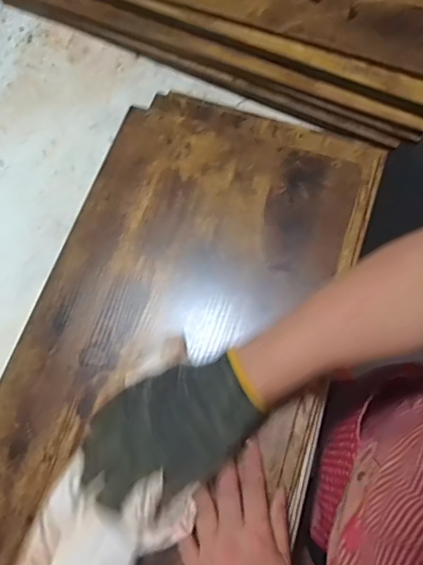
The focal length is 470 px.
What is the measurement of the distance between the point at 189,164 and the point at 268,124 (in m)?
0.108

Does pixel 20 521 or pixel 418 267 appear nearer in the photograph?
pixel 418 267

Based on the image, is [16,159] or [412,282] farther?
[16,159]

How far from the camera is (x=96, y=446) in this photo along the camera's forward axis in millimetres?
416

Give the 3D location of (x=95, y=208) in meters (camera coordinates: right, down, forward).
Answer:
(-0.127, -0.083, 0.506)

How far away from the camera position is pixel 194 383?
0.396 m

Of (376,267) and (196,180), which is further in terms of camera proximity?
(196,180)

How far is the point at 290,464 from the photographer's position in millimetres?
437

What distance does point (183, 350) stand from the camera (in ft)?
1.477

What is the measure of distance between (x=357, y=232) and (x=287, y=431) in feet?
0.706

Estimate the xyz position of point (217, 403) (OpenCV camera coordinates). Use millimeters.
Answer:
(5, 95, 387)

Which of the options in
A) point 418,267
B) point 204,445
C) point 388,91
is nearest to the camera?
point 418,267

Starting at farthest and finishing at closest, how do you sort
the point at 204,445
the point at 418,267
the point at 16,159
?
1. the point at 16,159
2. the point at 204,445
3. the point at 418,267

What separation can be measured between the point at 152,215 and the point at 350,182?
218mm

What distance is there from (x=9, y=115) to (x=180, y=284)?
34.0 centimetres

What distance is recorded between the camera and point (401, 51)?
0.483 metres

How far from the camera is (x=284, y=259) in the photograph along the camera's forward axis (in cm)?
47.9

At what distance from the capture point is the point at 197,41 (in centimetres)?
53.6

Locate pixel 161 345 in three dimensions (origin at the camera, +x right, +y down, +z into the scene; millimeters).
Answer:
(-47, 58, 455)

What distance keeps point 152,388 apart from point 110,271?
5.50 inches

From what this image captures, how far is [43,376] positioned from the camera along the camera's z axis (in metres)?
0.461

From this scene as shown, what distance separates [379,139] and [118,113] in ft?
1.057

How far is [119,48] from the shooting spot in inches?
23.73
